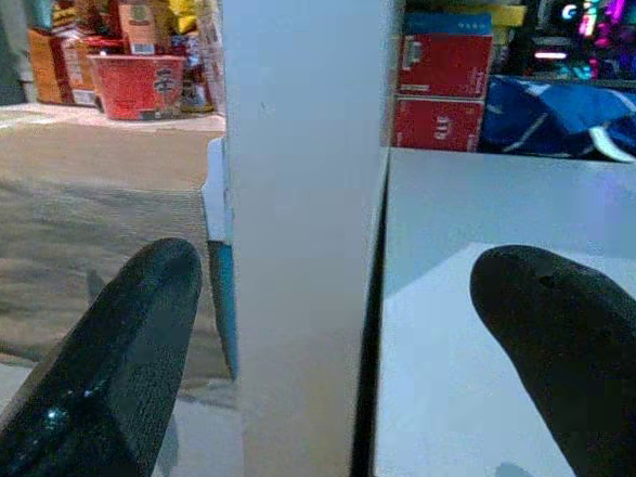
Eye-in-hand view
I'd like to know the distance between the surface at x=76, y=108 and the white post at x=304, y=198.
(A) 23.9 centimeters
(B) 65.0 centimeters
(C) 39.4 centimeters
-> B
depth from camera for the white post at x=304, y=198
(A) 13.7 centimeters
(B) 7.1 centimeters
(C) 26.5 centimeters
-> C
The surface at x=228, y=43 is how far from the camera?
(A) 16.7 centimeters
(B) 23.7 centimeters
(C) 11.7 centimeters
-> B
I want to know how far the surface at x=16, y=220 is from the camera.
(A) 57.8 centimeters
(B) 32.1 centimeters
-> B
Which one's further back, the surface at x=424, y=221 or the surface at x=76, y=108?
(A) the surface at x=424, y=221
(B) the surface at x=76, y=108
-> B
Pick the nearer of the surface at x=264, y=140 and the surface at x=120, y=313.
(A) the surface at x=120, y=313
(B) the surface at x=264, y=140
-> A
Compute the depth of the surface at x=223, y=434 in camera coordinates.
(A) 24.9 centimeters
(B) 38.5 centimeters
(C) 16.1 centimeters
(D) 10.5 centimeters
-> B
